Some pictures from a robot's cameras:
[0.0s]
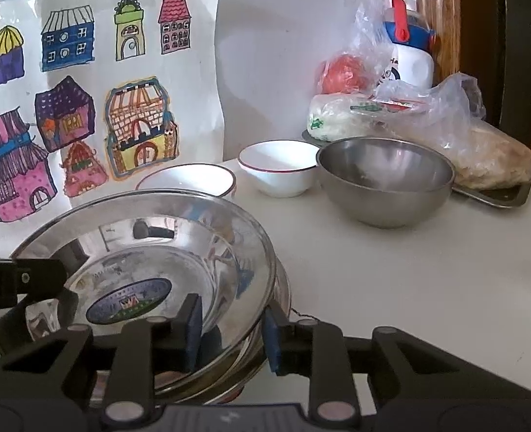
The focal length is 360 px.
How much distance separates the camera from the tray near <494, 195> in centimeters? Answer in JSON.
{"answer_cm": 32.6}
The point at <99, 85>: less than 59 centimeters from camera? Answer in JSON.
{"answer": true}
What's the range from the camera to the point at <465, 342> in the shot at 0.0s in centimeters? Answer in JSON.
{"answer_cm": 19.2}
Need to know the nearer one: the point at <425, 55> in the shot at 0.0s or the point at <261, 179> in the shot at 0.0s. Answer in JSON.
{"answer": "point at <261, 179> in the shot at 0.0s"}
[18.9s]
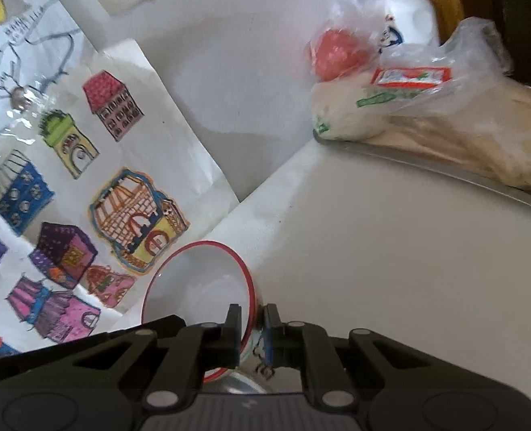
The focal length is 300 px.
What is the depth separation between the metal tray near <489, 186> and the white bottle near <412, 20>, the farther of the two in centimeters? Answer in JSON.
{"answer_cm": 5.3}
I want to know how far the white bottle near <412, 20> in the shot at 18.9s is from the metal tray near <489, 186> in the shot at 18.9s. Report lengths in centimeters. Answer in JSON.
{"answer_cm": 20.2}
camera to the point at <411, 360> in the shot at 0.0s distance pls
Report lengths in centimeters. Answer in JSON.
{"answer_cm": 7.8}
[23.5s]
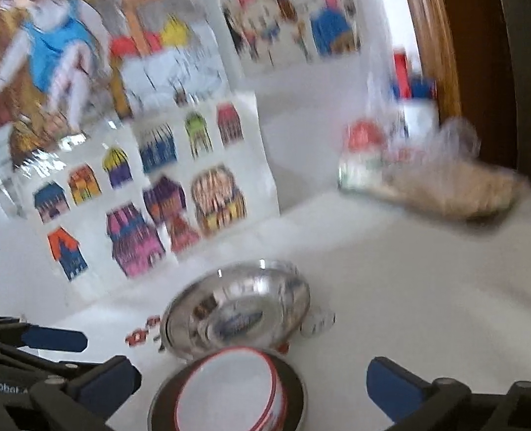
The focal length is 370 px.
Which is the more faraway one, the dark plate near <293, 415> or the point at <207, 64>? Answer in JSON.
{"answer": "point at <207, 64>"}
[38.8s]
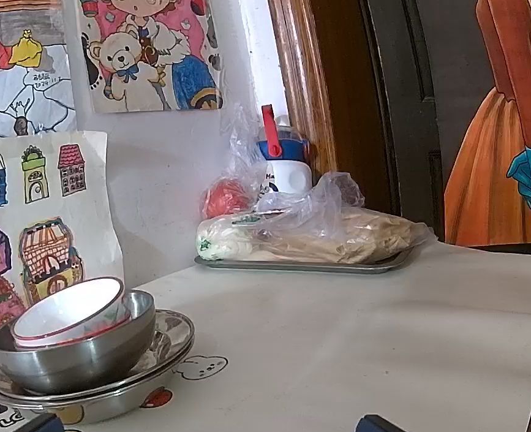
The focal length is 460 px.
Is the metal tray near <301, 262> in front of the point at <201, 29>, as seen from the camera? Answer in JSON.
{"answer": true}
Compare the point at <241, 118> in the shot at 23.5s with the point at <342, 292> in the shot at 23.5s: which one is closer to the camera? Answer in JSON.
{"answer": "point at <342, 292> in the shot at 23.5s"}
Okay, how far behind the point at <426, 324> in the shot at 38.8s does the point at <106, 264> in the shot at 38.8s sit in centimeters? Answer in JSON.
{"answer_cm": 19.5}
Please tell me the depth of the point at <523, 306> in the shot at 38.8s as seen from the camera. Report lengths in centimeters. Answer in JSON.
{"answer_cm": 37.5}
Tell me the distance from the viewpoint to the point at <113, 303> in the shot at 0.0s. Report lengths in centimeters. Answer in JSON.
{"answer_cm": 18.1}
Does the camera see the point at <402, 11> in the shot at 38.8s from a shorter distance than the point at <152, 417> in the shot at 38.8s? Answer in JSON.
{"answer": false}
